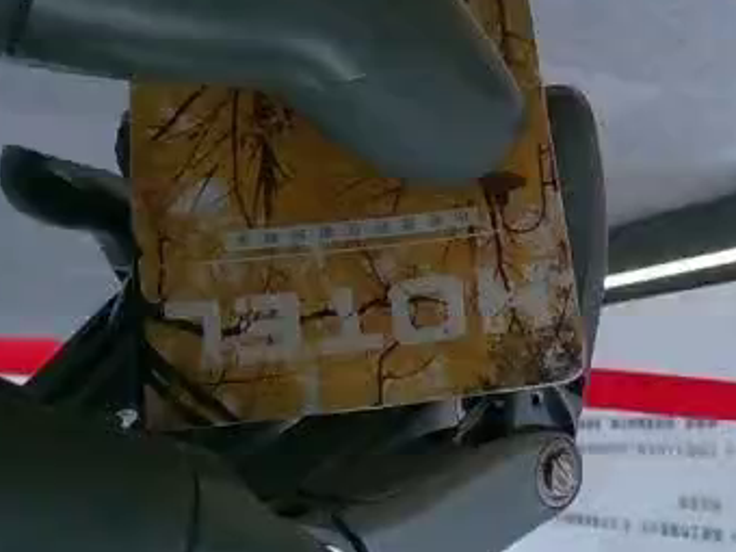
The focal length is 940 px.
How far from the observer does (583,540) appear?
12.737 feet

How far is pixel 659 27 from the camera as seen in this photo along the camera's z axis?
2.024 meters

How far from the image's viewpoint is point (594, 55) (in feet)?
7.155

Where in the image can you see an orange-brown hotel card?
[360,234]

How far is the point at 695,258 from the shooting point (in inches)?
134.17

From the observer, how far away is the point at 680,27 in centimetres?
201.7

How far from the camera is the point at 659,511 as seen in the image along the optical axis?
3.492 metres

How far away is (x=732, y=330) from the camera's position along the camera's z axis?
3233mm

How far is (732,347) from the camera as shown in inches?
126.99
